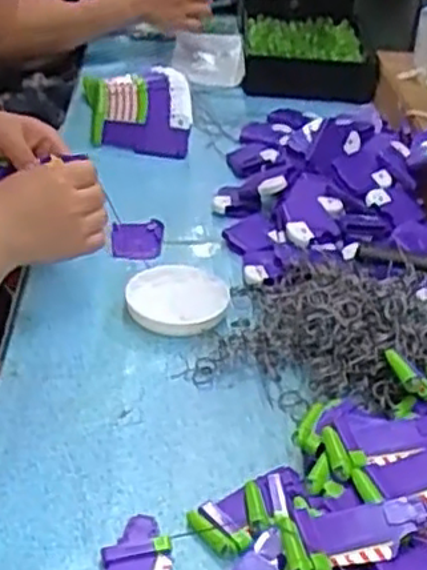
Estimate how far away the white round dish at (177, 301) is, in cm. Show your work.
Endpoints: (125, 301), (230, 301)
Actual span ≈ 9.6 cm
Span in pixels = 230 - 125 = 105 px
Focal length ≈ 810 px
Depth = focal length × actual span / span in pixels = 810 × 9.6 / 105 = 74.1 cm
